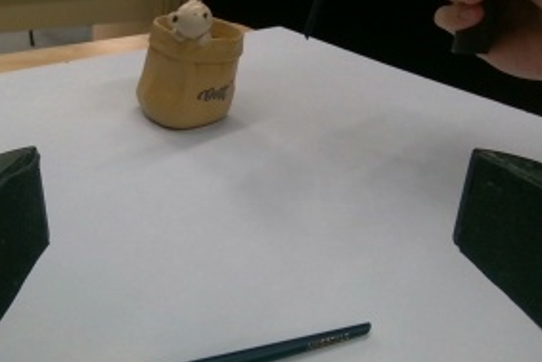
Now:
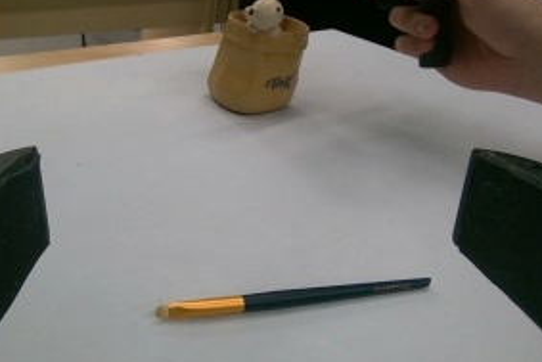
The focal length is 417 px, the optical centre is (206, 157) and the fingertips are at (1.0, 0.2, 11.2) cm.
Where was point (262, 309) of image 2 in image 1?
out of view
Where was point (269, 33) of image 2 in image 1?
[197, 41]
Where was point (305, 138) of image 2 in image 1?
[241, 155]
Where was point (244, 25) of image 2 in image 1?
[169, 33]
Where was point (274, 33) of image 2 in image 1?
[204, 41]
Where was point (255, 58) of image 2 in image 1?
[184, 68]
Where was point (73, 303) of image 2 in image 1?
out of view
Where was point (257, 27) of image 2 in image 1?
[184, 35]
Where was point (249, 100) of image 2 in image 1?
[181, 114]
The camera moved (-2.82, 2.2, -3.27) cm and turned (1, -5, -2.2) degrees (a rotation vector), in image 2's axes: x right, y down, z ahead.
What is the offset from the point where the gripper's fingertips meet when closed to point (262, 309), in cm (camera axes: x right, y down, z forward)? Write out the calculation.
Same point in image 1: out of view, so can't triangulate
Depth by eye ≈ 19.7 cm
Right of the camera = (x - centre x) * depth / focal length = (262 - 206) * 19.7 / 417 = 2.6 cm
Down from the camera = (y - centre y) * depth / focal length = (309 - 157) * 19.7 / 417 = 7.2 cm
Offset = (right, down, depth) - fingertips = (2.6, 7.2, 19.7) - (1.0, 0.2, 11.2) = (1.6, 7.0, 8.5) cm
Between the fingers? no
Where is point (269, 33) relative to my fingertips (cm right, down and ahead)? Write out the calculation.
Same point in image 1: (197, 41)
Lens distortion: small
Corrected for the turn = (197, 41) rotated by (-1, 5, 2.2) degrees = (238, 49)
Shift in x = 238 - 269 = -31 px
Pixels from centre = 238 - 206 = 32 px
Depth = (focal length * move right - pixels from centre * move ahead) / shift = (417 * (-2.82) - 32 * (-3.27)) / (-31) = (-1175.94 - (-104.64)) / (-31) = -1071.3 / (-31) = 34.6 cm
Right of the camera = (x - centre x) * depth / focal length = (269 - 206) * 34.6 / 417 = 5.2 cm
Down from the camera = (y - centre y) * depth / focal length = (33 - 157) * 34.6 / 417 = -10.3 cm
Offset = (right, down, depth) - fingertips = (5.2, -10.3, 34.6) - (1.0, 0.2, 11.2) = (4.2, -10.5, 23.4) cm
Between the fingers? no
